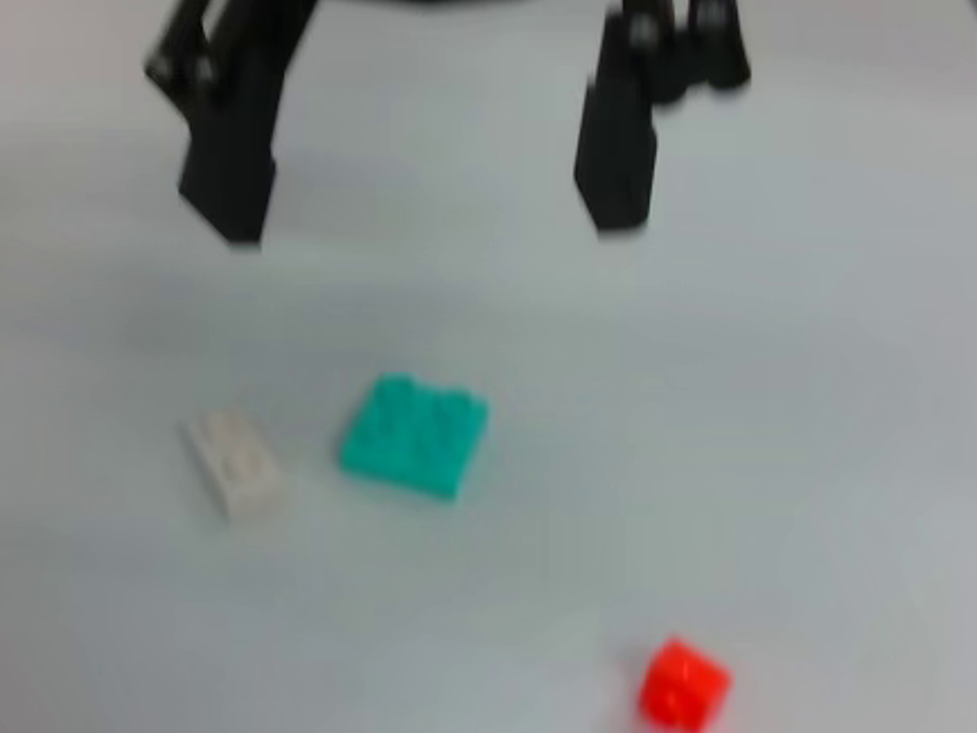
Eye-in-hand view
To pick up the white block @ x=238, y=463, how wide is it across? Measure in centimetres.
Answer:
1.9 cm
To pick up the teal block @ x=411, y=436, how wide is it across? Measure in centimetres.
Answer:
3.3 cm
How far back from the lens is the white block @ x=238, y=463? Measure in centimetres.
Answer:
33.9 cm
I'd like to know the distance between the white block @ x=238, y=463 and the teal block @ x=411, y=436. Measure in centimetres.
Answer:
4.5 cm
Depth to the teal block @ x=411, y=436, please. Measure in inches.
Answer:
13.7 in
